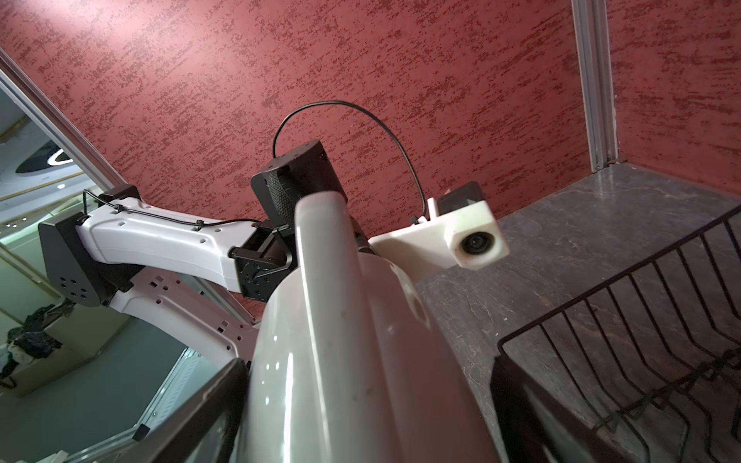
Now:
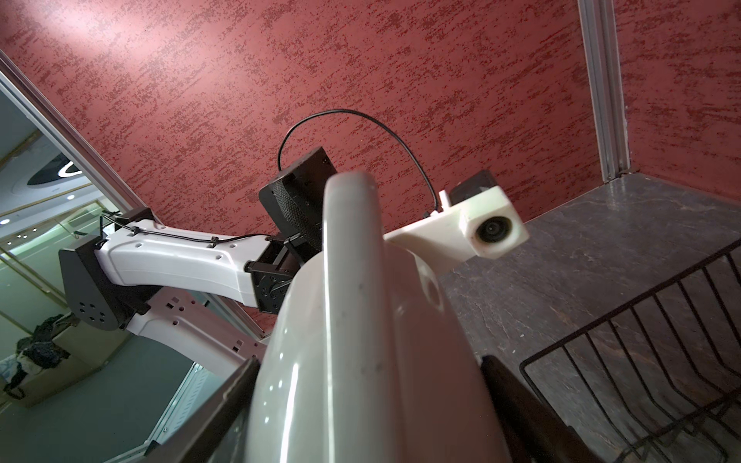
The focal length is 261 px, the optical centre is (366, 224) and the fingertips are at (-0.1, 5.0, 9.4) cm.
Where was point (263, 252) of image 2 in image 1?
[248, 238]
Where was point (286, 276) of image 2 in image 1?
[270, 264]
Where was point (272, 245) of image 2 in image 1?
[259, 232]
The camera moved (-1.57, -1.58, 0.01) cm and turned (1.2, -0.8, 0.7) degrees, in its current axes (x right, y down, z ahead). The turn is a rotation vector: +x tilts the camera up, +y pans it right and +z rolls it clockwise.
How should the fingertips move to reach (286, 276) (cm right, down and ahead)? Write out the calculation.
Match in image 1: (270, 264)
Lens distortion: small, but non-square pixels can throw off triangulation
Depth: about 24.9 cm
Right of the camera: about -7.6 cm
Down from the camera: about 4.6 cm
From the fingertips = (right, down, depth) - fingertips = (-7.6, 4.6, 24.9) - (-0.1, 5.0, 9.4) = (-7.5, -0.4, 15.5) cm
Would closing now pinch that exact spot? no
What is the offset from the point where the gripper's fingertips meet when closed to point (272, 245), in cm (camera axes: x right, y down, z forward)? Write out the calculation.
Match in image 1: (259, 232)
Lens distortion: small, but non-square pixels can throw off triangulation
Depth: about 28.5 cm
Right of the camera: about -10.2 cm
Down from the camera: about 2.1 cm
From the fingertips = (right, down, depth) - fingertips = (-10.2, 2.1, 28.5) - (-0.1, 5.0, 9.4) = (-10.1, -2.9, 19.1) cm
Would closing now pinch that exact spot? no
